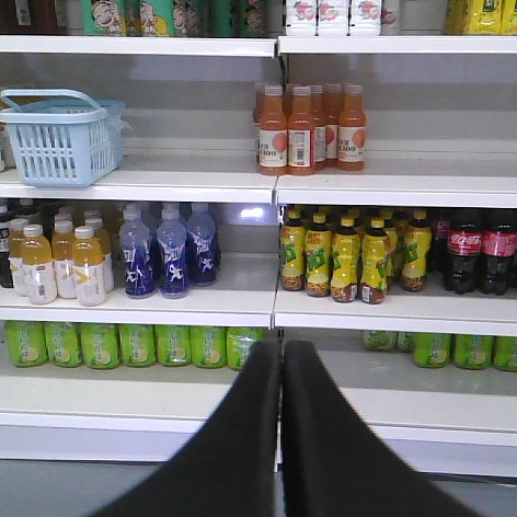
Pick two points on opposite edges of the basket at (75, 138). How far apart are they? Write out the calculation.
Real span ≈ 21.5 cm
Edges: (7, 137), (122, 140)
Apparent span = sqrt((122 - 7)^2 + (140 - 137)^2) = 115 px
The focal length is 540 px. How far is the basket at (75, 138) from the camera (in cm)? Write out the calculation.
Distance from the camera = focal length * real span / apparent span = 540 * 21.5 / 115 = 101.0 cm
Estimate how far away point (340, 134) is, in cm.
110.1
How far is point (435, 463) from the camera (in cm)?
132.4
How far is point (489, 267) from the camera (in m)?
1.332
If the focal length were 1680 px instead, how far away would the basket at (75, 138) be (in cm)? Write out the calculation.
Distance from the camera = focal length * real span / apparent span = 1680 * 21.5 / 115 = 314.1 cm
